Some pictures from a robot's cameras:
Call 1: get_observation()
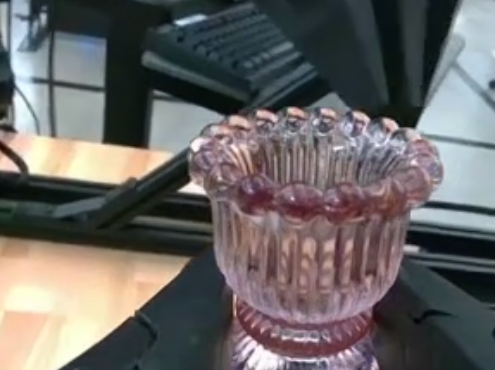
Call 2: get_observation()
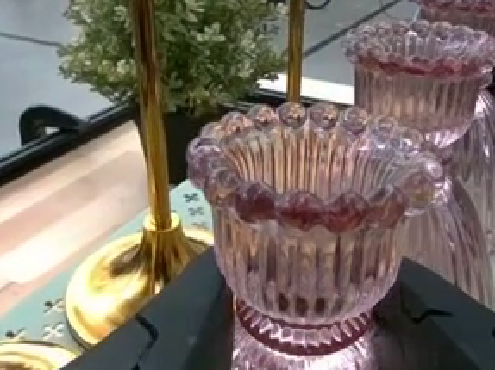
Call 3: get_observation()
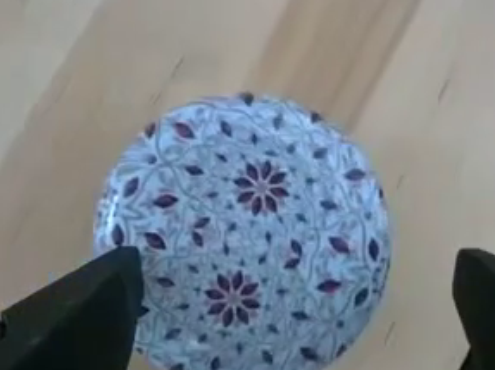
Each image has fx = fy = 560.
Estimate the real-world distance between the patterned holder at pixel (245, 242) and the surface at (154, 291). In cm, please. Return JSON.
{"value_cm": 2.1}
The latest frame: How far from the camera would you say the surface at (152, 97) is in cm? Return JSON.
{"value_cm": 15.2}
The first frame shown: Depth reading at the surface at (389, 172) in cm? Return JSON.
{"value_cm": 9.2}
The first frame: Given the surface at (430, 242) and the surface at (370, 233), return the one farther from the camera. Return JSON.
{"value": "surface at (430, 242)"}
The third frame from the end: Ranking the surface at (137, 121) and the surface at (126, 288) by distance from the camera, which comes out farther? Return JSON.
{"value": "surface at (137, 121)"}
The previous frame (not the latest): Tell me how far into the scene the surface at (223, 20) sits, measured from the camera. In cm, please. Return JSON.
{"value_cm": 43.0}
